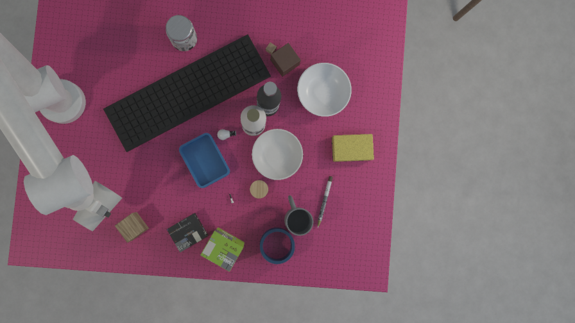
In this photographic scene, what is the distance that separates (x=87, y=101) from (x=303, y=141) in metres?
0.587

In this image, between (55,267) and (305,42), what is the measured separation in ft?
2.930

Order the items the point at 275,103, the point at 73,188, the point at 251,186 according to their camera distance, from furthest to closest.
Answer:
the point at 251,186, the point at 275,103, the point at 73,188

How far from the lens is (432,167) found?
7.328 feet

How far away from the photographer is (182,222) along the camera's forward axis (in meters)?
1.306

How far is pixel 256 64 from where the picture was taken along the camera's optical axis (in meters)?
1.356

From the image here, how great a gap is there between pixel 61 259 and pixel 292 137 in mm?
684

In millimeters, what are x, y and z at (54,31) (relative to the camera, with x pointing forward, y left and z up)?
(1341, 623, 347)

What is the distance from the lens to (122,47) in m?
1.350

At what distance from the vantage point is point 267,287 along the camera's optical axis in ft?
7.078

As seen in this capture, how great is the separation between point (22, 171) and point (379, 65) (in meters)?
0.997

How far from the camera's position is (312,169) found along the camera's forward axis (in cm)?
136.3

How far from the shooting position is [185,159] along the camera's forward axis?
131.8cm

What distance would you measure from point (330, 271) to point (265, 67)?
0.577m

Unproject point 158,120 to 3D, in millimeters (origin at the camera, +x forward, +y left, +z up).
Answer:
(1328, 342, 109)

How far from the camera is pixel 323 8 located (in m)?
1.391

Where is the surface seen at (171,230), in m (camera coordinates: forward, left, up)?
(1.303, 0.300, -0.179)

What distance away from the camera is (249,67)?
1355 millimetres

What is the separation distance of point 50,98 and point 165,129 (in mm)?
292

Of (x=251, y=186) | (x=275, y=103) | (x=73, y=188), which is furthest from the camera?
(x=251, y=186)

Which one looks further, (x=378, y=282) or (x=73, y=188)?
(x=378, y=282)

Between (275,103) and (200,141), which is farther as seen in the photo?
(200,141)
